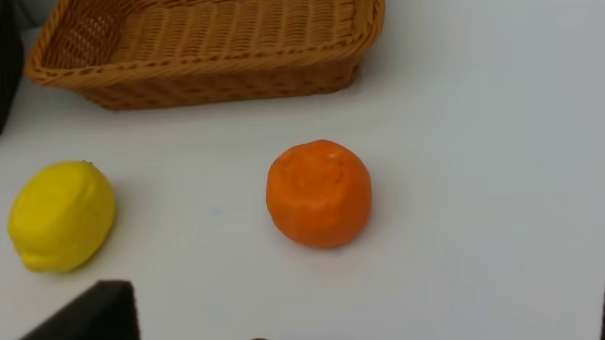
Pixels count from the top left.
1. Is there more horizontal room between the lemon and the left edge of the photo than between it and the right edge?
(a) yes
(b) no
(b) no
2. Where would you grab the lemon, its left or right side, to pull it out toward the nearest side edge of the image?
(a) left
(b) right
(a) left
